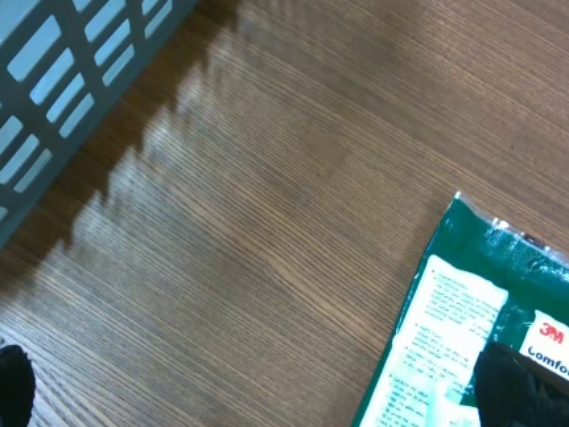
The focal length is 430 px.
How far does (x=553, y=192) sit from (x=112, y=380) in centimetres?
31.5

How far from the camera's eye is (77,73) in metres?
0.197

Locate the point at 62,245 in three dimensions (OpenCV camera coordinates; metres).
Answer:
(-0.137, 0.020, 0.256)

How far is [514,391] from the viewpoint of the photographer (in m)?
0.079

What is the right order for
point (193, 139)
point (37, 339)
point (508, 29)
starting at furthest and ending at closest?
1. point (508, 29)
2. point (193, 139)
3. point (37, 339)

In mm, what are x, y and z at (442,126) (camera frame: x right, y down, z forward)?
(111, -61, 309)

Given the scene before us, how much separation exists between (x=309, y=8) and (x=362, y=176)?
13.3cm

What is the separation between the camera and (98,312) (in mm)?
250

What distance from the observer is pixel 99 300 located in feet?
0.826

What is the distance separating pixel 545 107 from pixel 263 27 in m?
0.214

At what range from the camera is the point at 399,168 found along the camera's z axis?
0.975 ft

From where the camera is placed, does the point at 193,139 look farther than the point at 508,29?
No

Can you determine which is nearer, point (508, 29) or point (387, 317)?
point (387, 317)

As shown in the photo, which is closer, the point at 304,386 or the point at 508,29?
the point at 304,386

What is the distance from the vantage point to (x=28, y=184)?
8.48 inches

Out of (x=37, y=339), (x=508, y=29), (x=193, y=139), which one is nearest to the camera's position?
(x=37, y=339)

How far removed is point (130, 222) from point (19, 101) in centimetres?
11.0

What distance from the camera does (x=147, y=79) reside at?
28.8 cm

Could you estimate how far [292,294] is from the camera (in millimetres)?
268

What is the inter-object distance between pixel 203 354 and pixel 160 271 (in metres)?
0.057

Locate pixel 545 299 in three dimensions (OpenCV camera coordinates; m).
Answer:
(0.163, 0.054, 0.276)

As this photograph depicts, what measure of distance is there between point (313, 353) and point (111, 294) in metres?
0.128

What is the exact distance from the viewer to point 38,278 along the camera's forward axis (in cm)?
25.0
